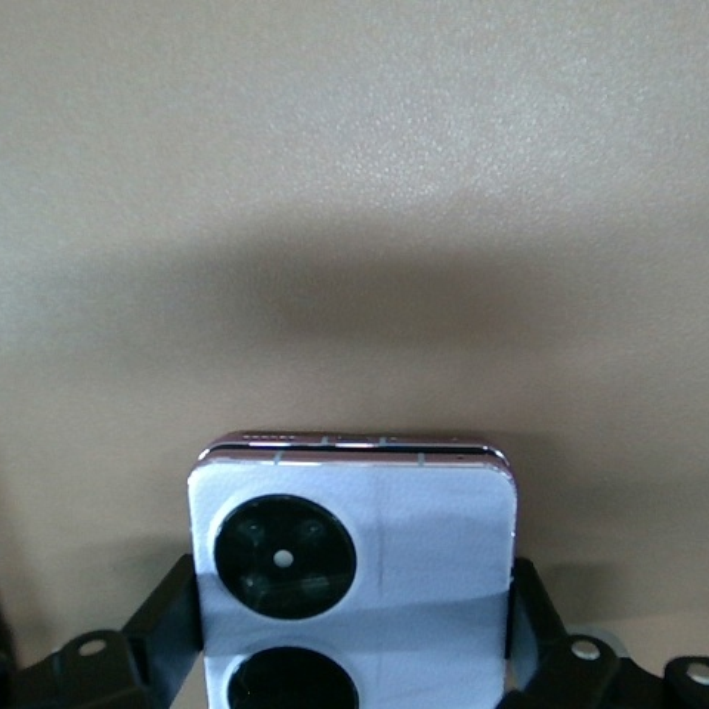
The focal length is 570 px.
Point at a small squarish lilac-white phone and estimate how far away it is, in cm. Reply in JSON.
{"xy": [353, 554], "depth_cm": 12.8}
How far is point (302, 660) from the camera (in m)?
0.14
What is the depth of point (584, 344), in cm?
13.1
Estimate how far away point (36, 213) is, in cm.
13.1
